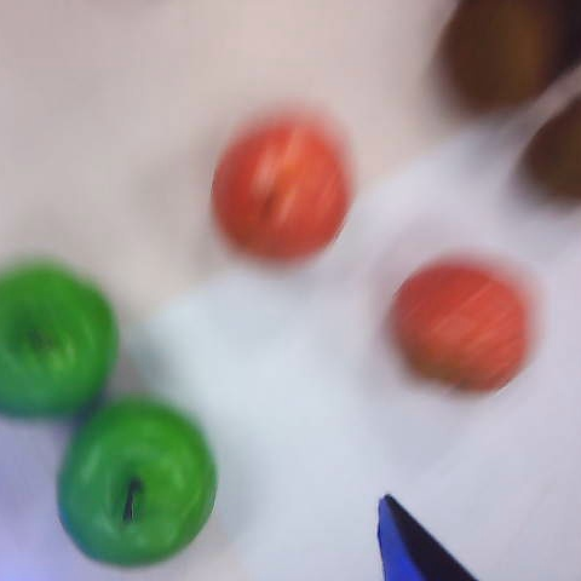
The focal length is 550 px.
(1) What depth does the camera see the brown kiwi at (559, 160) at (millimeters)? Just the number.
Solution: 329
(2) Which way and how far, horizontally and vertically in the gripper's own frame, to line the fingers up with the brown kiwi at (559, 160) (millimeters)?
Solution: right by 208 / down by 25
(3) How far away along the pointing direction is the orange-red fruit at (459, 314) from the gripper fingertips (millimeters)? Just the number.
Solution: 175
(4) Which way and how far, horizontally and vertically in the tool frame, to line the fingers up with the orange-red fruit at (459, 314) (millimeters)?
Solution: right by 130 / down by 77
